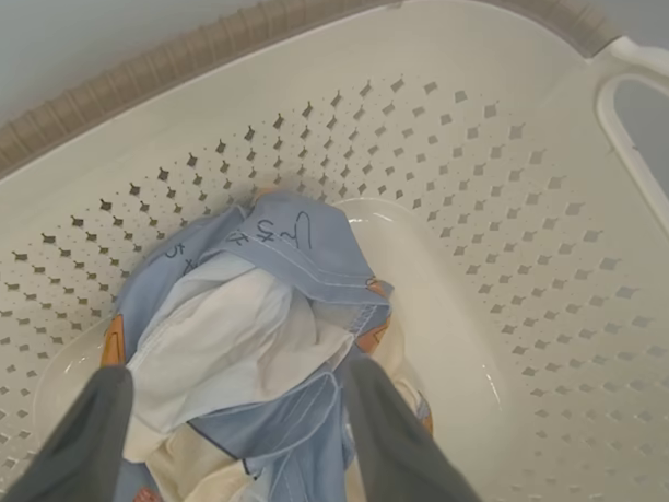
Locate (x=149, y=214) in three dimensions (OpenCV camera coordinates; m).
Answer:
(-0.064, -0.012, 0.181)

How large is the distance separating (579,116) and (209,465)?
0.17 metres

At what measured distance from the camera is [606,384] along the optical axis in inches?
8.34

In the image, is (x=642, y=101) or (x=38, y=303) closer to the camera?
(x=38, y=303)

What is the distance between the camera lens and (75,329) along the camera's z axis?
0.20 m

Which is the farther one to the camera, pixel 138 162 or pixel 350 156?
pixel 350 156

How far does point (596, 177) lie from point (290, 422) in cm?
13.2

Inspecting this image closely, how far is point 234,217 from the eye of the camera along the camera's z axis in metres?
0.20

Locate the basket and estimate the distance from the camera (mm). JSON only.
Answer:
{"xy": [540, 259], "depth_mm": 213}

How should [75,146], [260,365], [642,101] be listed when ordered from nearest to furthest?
[75,146]
[260,365]
[642,101]

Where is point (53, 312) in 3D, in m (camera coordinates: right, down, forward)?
(-0.104, 0.023, 0.186)

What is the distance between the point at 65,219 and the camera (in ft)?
0.53

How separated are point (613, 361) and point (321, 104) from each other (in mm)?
137

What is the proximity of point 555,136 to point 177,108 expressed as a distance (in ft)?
0.39

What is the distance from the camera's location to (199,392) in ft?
0.62

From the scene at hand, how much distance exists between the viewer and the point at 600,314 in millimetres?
202

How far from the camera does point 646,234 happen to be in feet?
0.58

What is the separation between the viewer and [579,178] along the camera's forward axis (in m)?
0.18
